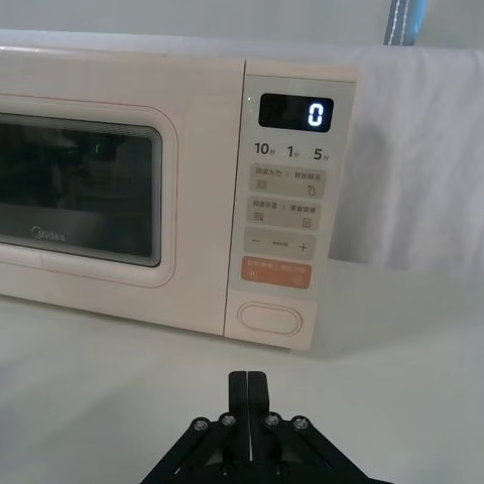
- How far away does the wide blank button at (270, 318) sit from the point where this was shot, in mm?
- 357 mm from the camera.
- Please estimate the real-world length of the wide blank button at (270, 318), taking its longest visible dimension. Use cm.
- I make the wide blank button at (270, 318) about 6 cm.
